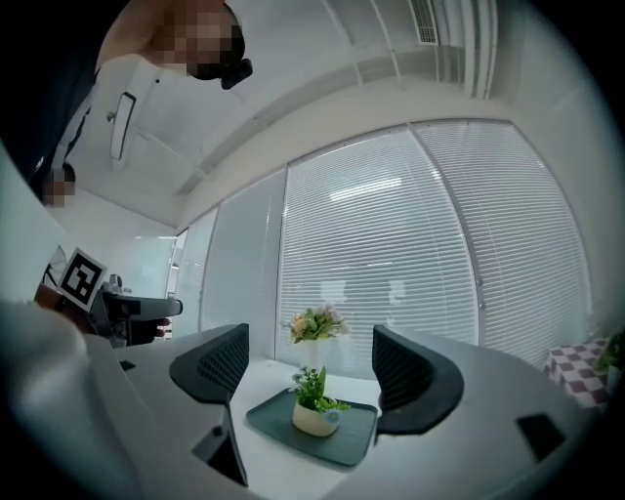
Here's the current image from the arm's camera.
[request] Can you tell me which is farther away, pixel (298, 187) or pixel (280, 315)?
[reply] pixel (298, 187)
[request] From this vantage point, how far off is pixel (365, 189), in meters?
[reply] 0.837
[request] Pixel (299, 122) further away than pixel (322, 147)? Return a boolean.
[reply] True
[request] How far from pixel (299, 122) is pixel (322, 147), in meters?
[reply] 0.815
[request] what is distance of pixel (210, 244) to the camera
(in meters)
[reply] 1.588
[request] Is pixel (177, 255) out past 5 meters from the camera? Return a boolean.
[reply] False
[request] Say how far pixel (280, 315) is from pixel (298, 187). (in meters)
[reply] 0.938
